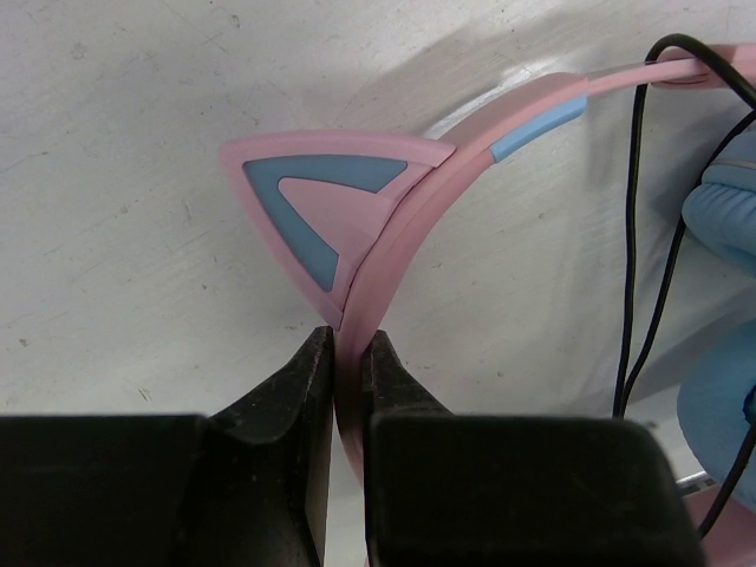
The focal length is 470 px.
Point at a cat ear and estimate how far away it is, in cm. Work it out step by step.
Pixel: (319, 194)
Opposite edges: (245, 139), (381, 229)
Size in pixels = sqrt((381 - 245)^2 + (229 - 139)^2) = 163 px
Physical size: about 3.6 cm
Depth = focal length * physical size / size in pixels = 470 * 3.6 / 163 = 10.4 cm
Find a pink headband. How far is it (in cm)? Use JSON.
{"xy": [345, 203], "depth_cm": 10.8}
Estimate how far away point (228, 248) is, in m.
0.152
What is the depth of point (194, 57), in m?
0.122
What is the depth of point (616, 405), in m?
0.215
